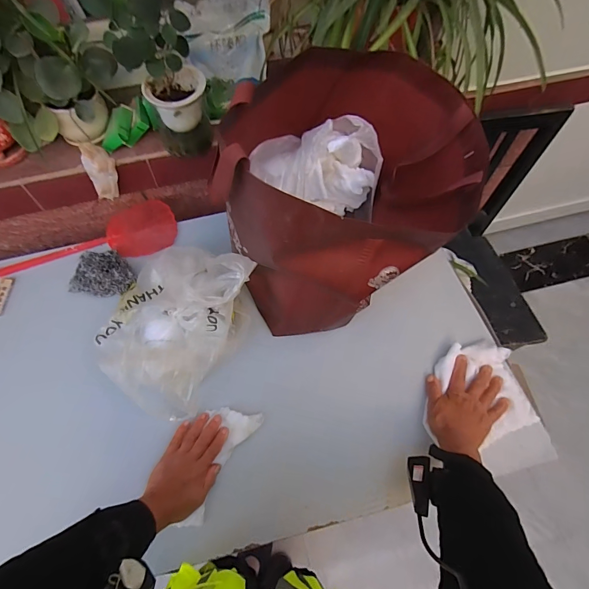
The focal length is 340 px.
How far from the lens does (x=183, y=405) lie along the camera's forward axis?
51.3 cm

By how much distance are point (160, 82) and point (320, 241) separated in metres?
0.44

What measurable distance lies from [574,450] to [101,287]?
5.553ft

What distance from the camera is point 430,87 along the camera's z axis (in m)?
0.46

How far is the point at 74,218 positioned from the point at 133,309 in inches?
14.85

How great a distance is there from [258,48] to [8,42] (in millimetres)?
407

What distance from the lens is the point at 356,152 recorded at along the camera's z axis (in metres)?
0.50

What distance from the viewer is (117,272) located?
60.7cm

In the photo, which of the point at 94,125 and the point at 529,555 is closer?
the point at 529,555

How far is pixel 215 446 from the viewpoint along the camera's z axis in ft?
1.69

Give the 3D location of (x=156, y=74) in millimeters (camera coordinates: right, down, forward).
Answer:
(-220, -347, 515)

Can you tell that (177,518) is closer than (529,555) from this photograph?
No

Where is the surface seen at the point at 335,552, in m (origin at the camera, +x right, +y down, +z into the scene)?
(0.126, 0.843, 1.113)

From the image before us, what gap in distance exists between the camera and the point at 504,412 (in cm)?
57.1

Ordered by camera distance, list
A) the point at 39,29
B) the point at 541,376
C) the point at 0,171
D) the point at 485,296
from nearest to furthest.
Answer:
the point at 39,29, the point at 0,171, the point at 485,296, the point at 541,376

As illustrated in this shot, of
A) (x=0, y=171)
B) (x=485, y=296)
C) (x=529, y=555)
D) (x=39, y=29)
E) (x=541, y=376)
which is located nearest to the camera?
(x=529, y=555)

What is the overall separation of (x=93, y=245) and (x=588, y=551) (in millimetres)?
1829

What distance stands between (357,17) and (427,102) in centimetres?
16.5

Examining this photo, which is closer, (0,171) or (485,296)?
(0,171)

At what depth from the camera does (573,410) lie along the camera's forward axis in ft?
4.64

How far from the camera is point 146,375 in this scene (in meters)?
0.49

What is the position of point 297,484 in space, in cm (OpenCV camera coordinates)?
(0.1, 29.4, 52.2)

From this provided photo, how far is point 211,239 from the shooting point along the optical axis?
0.69 metres
